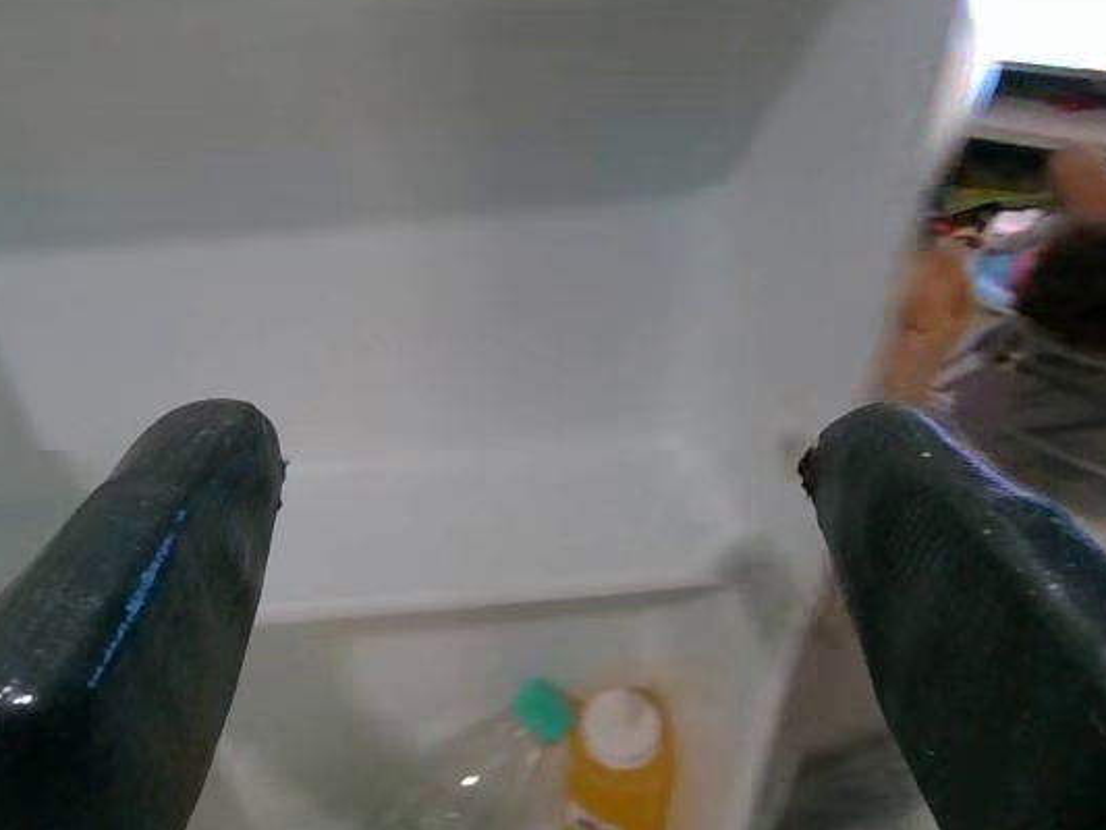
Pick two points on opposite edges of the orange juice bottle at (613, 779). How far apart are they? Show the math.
Actual size ≈ 5.4 cm
Edge pixels: (567, 777), (675, 782)
Apparent size = sqrt((675 - 567)^2 + (782 - 777)^2) = 108 px
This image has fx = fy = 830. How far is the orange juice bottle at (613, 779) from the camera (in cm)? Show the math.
Depth = focal length * actual size / apparent size = 830 * 5.4 / 108 = 41.5 cm
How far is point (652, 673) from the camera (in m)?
0.410
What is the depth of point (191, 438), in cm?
8.4
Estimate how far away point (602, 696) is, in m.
0.414
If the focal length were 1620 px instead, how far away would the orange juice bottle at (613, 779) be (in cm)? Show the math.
Depth = focal length * actual size / apparent size = 1620 * 5.4 / 108 = 81.0 cm
